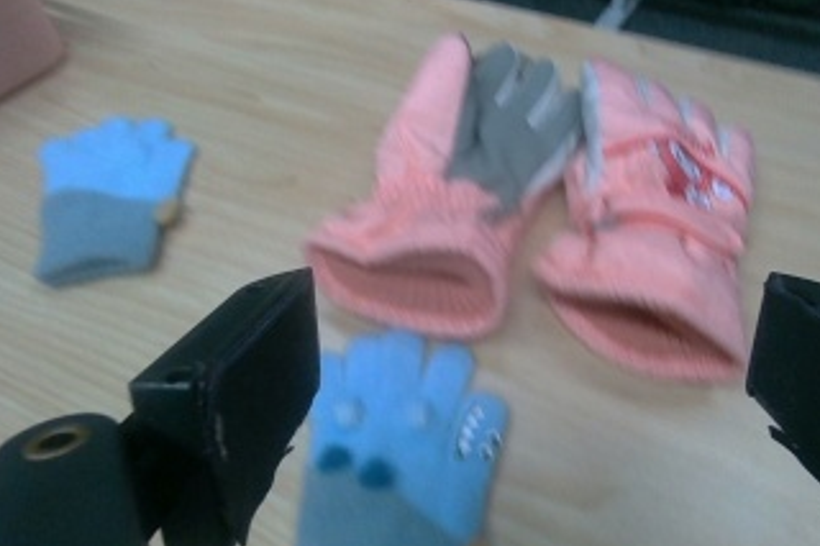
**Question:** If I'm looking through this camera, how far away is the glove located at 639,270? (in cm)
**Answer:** 22.7 cm, roughly.

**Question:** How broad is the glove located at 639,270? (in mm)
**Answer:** I'd put it at 83 mm.

